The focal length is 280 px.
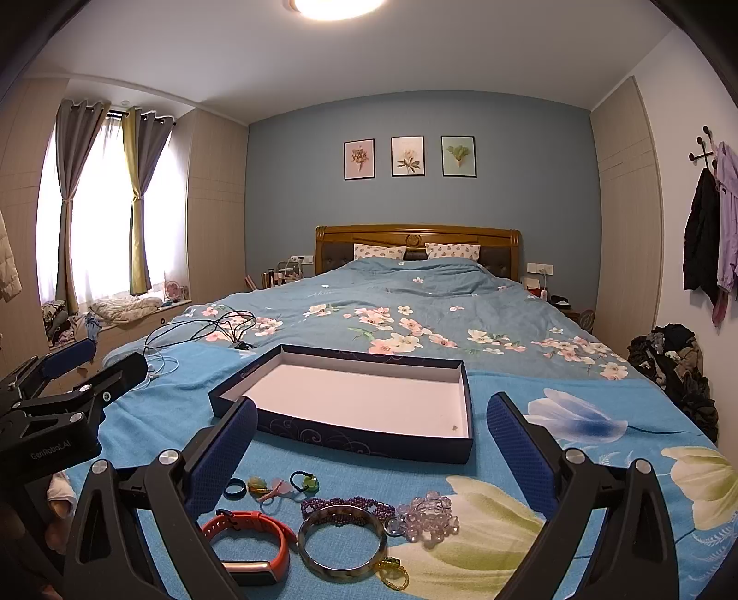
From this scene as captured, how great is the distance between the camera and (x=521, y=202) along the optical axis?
6.589 feet

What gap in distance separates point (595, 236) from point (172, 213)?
12.770 ft

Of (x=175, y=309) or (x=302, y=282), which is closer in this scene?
(x=302, y=282)

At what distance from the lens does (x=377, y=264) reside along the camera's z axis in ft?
6.930

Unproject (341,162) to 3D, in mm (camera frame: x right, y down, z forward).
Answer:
(-271, -1470, 2355)

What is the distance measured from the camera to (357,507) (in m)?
0.183

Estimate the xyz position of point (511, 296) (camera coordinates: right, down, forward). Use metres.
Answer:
(0.795, -0.134, 1.460)

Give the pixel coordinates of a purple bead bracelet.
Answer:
(350,504)

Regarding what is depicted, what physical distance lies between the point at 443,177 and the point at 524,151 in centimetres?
80.5

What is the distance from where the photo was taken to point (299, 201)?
256.6 cm

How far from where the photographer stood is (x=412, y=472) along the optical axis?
0.230 meters

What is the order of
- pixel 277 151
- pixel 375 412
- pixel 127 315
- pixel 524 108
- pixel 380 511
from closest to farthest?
pixel 380 511
pixel 375 412
pixel 127 315
pixel 524 108
pixel 277 151

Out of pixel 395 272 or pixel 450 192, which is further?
pixel 450 192

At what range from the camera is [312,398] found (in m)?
0.357

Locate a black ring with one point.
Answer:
[234, 489]

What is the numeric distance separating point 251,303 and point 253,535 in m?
1.250

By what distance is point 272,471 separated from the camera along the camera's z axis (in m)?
0.224

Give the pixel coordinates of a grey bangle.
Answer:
(341, 542)

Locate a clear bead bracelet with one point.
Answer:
[429, 519]

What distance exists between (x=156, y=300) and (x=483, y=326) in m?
2.388

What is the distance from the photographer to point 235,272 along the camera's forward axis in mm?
2765

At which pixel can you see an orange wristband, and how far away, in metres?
(251, 542), 0.145 metres
